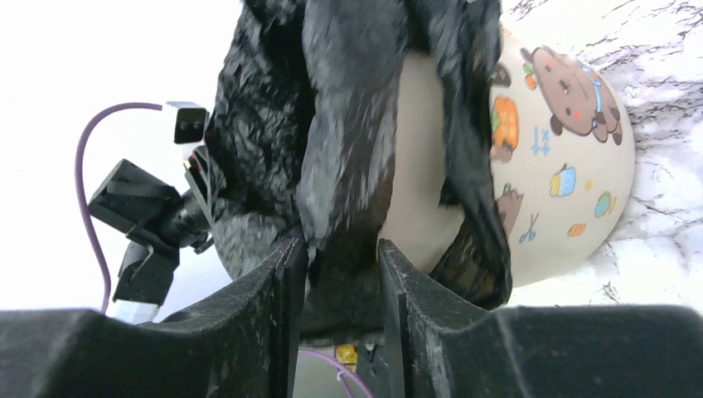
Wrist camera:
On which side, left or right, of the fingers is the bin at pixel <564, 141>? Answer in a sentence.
That's right.

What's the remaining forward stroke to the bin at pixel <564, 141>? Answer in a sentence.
I'd say 2.7 inches.

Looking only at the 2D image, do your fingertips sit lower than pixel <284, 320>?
No.

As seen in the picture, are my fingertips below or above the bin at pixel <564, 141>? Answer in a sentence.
In the picture, the fingertips are below the bin at pixel <564, 141>.

